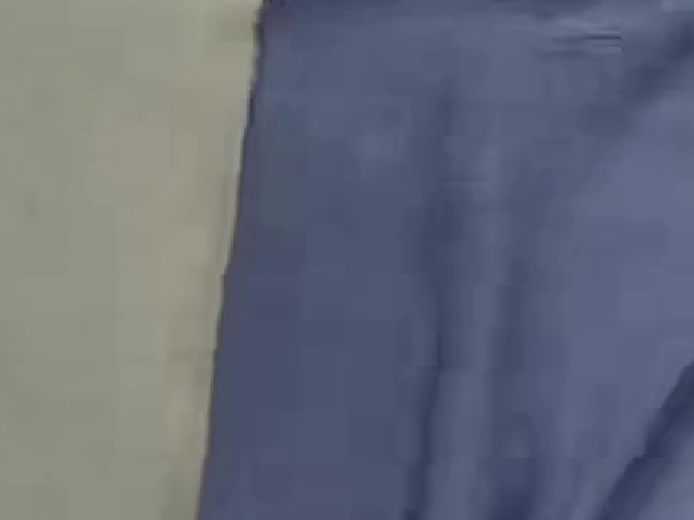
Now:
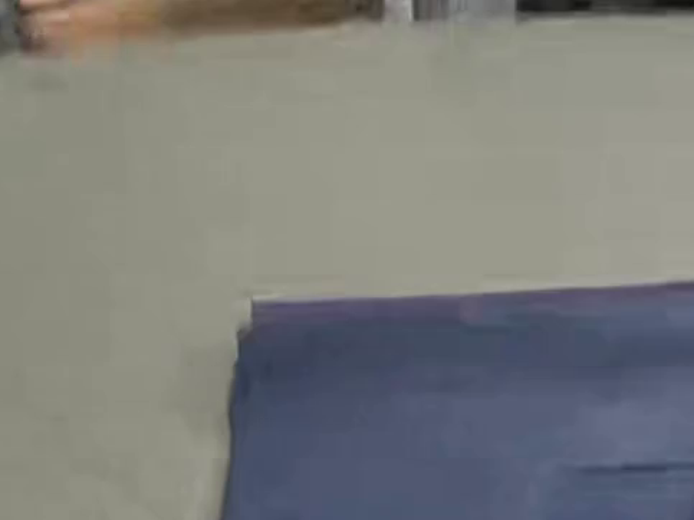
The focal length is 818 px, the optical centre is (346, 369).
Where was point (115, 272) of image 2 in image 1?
out of view
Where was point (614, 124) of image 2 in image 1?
out of view
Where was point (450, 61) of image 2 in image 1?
out of view
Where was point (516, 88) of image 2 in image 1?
out of view
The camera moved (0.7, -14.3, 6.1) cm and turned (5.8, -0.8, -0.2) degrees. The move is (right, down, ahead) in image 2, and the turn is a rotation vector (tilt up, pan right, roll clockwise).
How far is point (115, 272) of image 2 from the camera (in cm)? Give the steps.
In image 1: out of view, so can't triangulate
Depth by eye: about 45.7 cm
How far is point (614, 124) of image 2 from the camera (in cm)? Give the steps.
In image 1: out of view, so can't triangulate
Depth by eye: about 61.2 cm
